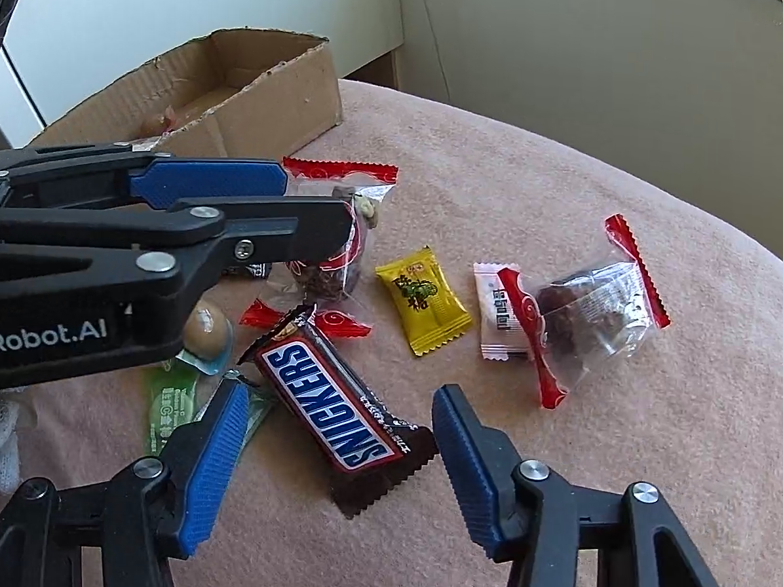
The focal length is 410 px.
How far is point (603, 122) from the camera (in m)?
0.498
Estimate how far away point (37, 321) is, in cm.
5.1
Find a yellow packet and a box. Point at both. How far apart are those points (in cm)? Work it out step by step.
Yellow packet: pixel (433, 316), depth ~ 16.4 cm
Box: pixel (244, 91), depth ~ 19.6 cm
Difference across the image ~ 14.7 cm
Depth difference = 19.6 - 16.4 = 3.2 cm
Straight-line distance = sqrt(difference across the image**2 + depth difference**2) = sqrt(14.7**2 + 3.2**2) = 15.0 cm
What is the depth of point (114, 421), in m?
0.156
